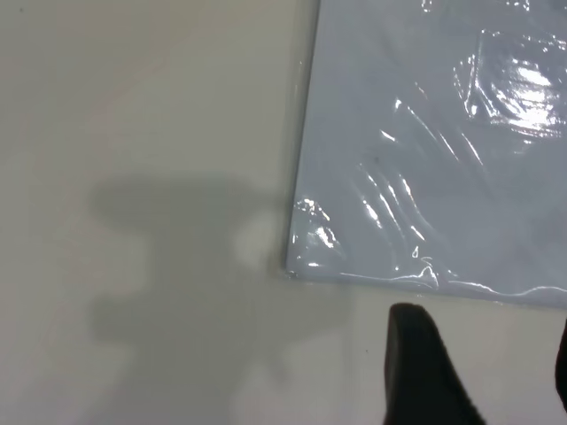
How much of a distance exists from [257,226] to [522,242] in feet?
0.60

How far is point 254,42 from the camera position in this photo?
0.35m

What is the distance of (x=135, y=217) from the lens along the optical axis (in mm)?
332

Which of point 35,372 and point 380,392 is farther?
point 35,372

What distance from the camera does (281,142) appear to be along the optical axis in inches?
13.72

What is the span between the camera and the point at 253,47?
34.9cm

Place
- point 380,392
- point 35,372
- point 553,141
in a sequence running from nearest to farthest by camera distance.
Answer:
point 380,392 < point 35,372 < point 553,141

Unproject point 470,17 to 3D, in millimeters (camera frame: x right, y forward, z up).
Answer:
(124, 374, 138)

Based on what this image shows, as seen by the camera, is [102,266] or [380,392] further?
[102,266]

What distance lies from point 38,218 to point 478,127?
0.29m

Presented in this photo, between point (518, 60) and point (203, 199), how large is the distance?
0.24 metres

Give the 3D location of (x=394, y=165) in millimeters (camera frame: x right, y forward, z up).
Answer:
(70, 360, 36)

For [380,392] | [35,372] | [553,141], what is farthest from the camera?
[553,141]

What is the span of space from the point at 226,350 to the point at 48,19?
8.95 inches

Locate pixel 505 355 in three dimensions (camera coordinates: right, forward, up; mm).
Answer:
(146, 370, -93)

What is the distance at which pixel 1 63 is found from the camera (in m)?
0.32

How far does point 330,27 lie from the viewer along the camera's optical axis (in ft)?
1.17

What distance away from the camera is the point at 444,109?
1.203 ft

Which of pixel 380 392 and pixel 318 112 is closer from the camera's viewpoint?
pixel 380 392

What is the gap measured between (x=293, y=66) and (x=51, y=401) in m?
0.25

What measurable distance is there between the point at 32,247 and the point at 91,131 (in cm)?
7.7

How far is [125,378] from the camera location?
32.7 cm

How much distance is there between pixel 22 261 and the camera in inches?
12.60
